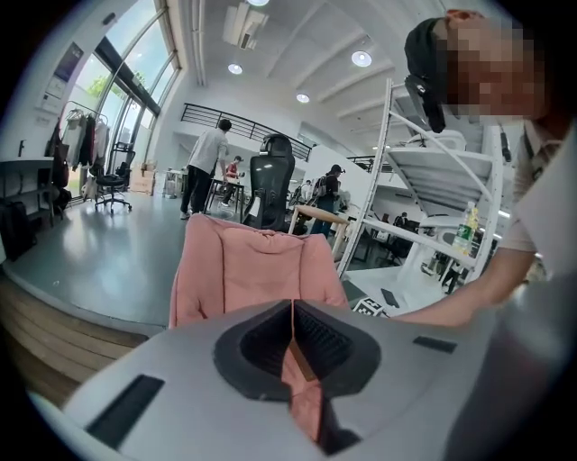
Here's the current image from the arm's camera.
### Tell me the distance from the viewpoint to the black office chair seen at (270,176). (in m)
1.02

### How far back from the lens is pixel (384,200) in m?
4.32

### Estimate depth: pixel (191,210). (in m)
2.10

